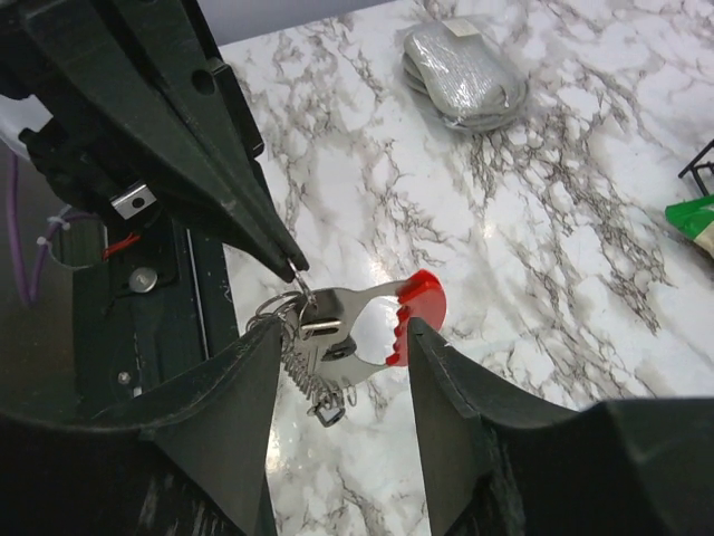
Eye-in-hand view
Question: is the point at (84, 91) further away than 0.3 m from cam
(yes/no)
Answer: no

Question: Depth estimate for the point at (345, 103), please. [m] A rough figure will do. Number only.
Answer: 0.55

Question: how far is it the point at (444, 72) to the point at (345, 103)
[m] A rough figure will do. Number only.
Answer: 0.13

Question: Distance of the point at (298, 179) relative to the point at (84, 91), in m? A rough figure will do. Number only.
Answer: 0.36

